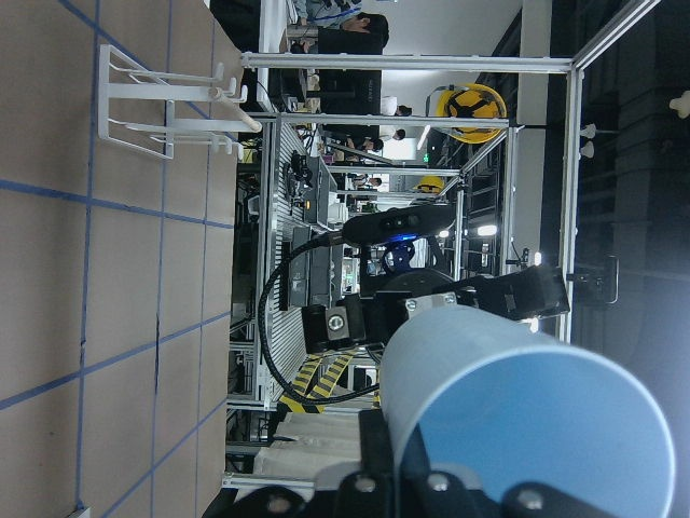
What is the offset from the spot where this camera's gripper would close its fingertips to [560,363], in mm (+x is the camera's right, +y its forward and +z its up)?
(59, 8, 23)

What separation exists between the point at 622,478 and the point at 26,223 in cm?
62.7

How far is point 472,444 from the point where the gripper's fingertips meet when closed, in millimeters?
60

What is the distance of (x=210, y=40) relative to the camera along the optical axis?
45.11 inches

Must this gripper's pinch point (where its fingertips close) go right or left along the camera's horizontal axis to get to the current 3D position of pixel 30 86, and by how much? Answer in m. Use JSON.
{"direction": "left", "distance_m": 0.373}

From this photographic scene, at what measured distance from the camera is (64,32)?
62.0cm

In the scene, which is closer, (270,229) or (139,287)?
(139,287)

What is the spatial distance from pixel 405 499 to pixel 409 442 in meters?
0.019

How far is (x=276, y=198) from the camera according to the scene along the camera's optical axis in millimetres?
1965

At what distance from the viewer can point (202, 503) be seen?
1.231 meters

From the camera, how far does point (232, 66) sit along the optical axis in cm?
132.6

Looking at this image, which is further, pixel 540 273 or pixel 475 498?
pixel 540 273

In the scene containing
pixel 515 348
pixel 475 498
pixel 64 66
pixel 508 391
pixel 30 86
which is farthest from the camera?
pixel 64 66

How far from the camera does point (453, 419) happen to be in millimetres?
209

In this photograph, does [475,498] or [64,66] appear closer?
[475,498]

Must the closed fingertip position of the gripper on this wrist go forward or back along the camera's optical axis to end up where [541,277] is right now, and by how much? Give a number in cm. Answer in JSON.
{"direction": "forward", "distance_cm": 10.1}

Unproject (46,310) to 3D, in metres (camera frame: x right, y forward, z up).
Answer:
(-0.371, 0.615, -0.061)

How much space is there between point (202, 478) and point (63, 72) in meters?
0.974

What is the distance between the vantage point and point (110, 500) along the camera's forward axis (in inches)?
31.03

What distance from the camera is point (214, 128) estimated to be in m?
0.914

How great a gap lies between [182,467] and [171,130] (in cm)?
72.0

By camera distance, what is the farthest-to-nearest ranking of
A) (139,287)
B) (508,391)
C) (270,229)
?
(270,229) → (139,287) → (508,391)

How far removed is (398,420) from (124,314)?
771 mm

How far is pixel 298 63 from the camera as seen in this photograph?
54.44 inches

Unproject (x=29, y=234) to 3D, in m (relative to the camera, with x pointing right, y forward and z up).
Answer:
(-0.369, 0.578, 0.031)

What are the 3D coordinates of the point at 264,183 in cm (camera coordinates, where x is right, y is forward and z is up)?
(-31.9, 191.6, 29.5)

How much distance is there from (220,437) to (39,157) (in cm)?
98.3
